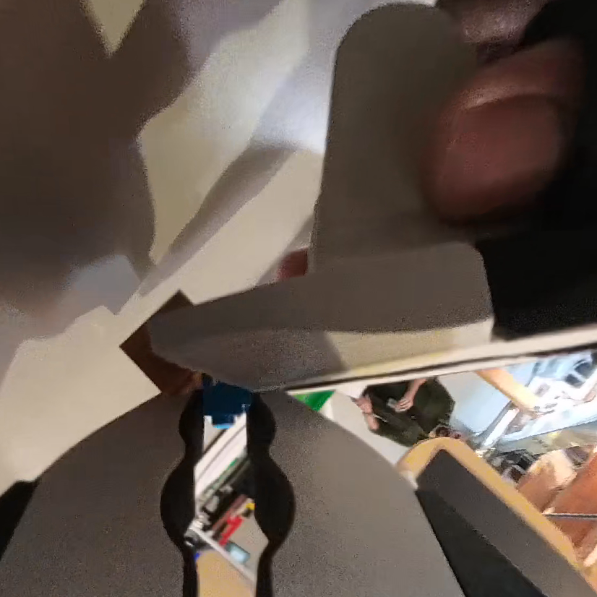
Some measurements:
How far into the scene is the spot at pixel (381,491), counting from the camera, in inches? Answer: Its depth is about 3.7 inches.
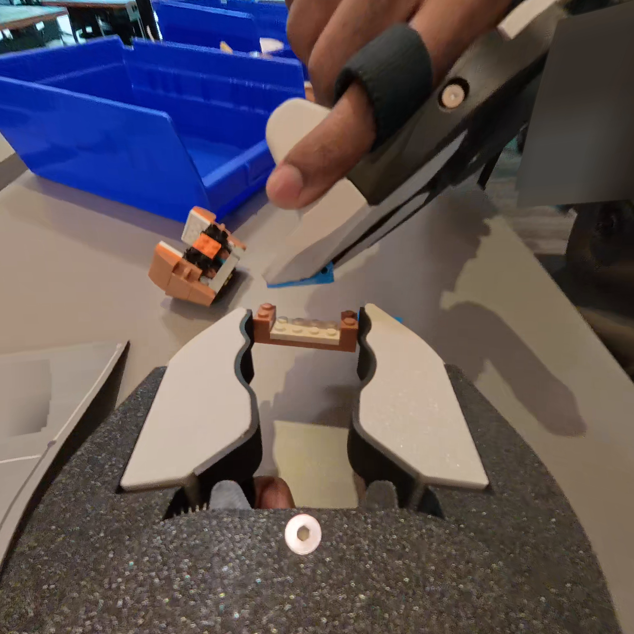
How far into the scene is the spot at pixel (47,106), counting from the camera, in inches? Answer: Its depth is about 10.3 inches.
